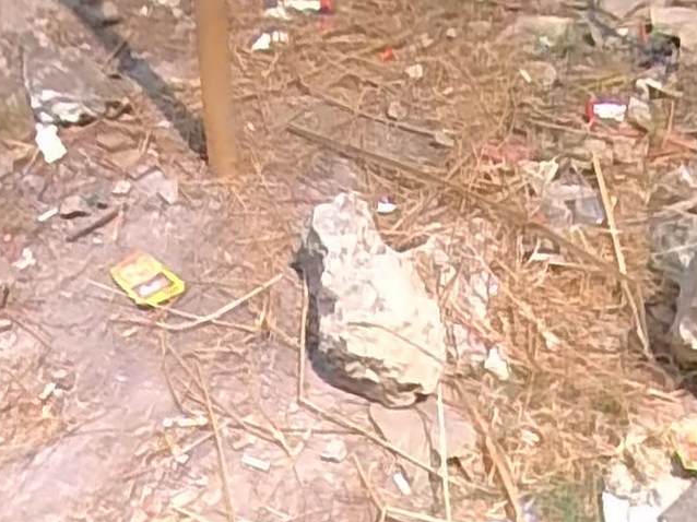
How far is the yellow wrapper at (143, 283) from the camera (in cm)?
117.3
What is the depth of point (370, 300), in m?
1.034
